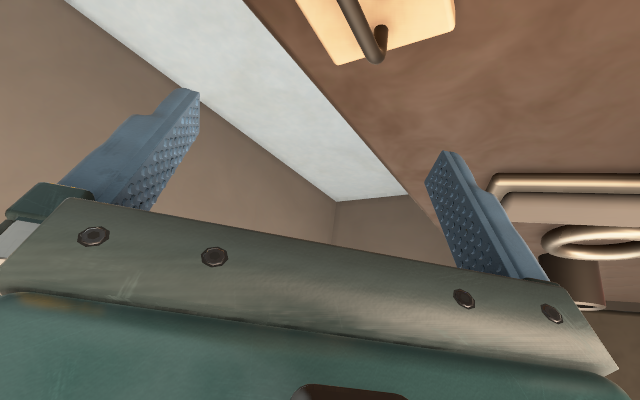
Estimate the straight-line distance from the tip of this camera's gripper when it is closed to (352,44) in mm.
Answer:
122

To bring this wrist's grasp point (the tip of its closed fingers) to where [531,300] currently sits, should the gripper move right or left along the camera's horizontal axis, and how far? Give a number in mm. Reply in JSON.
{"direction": "right", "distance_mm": 45}

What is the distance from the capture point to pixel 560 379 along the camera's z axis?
0.187 feet

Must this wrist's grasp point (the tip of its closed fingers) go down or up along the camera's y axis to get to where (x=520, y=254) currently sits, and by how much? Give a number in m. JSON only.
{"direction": "down", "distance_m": 0.045}

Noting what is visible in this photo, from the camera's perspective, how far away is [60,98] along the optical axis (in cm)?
117.4

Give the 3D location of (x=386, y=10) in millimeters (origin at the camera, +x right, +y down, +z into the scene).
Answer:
(42, -121, 207)

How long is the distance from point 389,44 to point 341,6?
0.071 metres

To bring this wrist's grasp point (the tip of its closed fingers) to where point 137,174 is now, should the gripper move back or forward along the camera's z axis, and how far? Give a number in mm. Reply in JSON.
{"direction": "back", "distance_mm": 59}

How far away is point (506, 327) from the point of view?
6.4cm

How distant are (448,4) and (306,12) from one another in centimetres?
9.0

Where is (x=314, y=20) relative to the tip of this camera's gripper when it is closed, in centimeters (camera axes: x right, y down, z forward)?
(-0.5, -9.5, 7.0)

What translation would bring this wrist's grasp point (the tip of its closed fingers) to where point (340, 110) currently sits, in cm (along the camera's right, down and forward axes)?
(2.1, -6.8, 19.4)

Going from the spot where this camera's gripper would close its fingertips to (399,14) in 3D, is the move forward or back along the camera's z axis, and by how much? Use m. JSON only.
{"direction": "forward", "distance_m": 0.058}

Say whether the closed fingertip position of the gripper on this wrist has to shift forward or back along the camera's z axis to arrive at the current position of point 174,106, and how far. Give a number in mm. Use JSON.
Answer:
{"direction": "back", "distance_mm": 29}

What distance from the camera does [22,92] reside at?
3.563 feet

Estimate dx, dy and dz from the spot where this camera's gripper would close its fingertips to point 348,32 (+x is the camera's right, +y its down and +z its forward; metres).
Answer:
(0.019, -0.090, 0.076)

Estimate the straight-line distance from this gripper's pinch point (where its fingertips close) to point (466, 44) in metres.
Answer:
0.173

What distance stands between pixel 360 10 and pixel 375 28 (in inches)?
1.86

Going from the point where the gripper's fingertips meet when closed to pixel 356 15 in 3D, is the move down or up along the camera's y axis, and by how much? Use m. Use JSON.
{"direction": "up", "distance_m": 0.072}

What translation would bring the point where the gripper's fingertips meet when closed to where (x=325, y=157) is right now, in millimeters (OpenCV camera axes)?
(34, -242, 1902)
